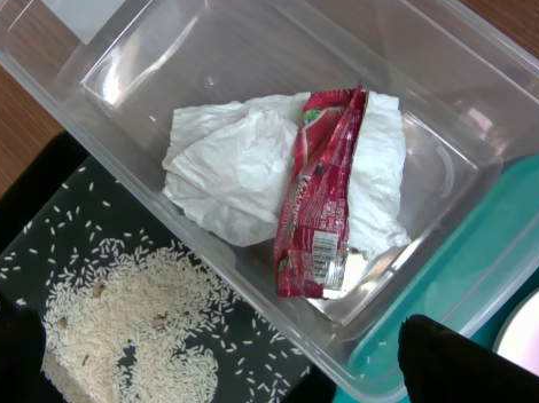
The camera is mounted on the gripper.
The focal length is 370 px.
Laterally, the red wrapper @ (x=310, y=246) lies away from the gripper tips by 5.6 centimeters to the right.
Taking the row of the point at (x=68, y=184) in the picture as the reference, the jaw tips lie below it.
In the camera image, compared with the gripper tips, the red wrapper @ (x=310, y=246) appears higher.
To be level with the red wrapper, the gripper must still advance 13.0 centimeters.
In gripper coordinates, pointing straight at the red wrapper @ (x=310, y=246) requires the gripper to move down.
